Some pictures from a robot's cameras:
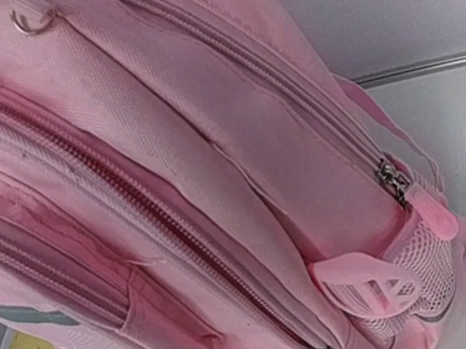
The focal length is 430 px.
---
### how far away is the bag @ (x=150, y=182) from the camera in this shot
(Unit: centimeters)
About 12.1 centimetres

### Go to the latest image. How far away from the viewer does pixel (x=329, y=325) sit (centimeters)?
About 15.7 centimetres

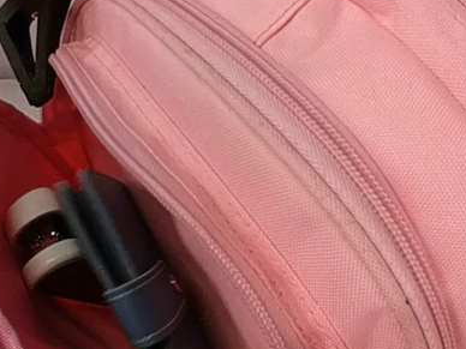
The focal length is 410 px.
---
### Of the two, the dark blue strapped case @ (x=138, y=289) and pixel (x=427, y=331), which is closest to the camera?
Pixel (x=427, y=331)

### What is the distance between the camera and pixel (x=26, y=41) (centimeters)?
About 20.1 centimetres

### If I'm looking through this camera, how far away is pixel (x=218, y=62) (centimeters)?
About 12.1 centimetres

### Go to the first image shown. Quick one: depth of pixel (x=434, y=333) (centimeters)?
About 25.2 centimetres

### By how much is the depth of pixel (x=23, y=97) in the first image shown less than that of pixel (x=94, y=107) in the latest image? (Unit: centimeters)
3.4 centimetres

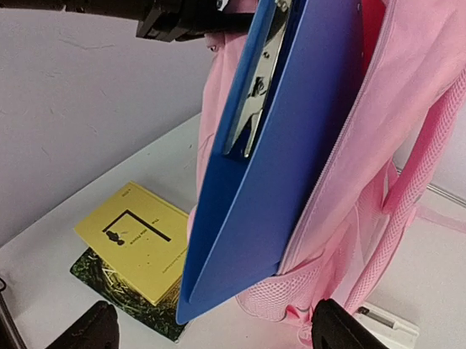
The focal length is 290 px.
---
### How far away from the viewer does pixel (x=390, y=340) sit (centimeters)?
About 29.8 centimetres

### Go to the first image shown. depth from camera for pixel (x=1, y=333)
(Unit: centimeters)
About 76.5 centimetres

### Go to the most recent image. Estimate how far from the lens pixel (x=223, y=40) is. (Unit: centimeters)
About 17.3 centimetres

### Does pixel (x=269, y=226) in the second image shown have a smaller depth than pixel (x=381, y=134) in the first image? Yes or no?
Yes

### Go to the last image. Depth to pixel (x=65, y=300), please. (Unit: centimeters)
About 37.2 centimetres

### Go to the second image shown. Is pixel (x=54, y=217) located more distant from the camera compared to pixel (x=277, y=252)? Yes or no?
Yes

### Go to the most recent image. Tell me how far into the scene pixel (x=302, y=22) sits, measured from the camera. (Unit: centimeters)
About 9.7 centimetres

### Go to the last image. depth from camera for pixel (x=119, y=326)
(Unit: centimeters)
About 34.9 centimetres

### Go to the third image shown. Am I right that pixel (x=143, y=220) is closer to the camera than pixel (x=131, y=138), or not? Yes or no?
Yes

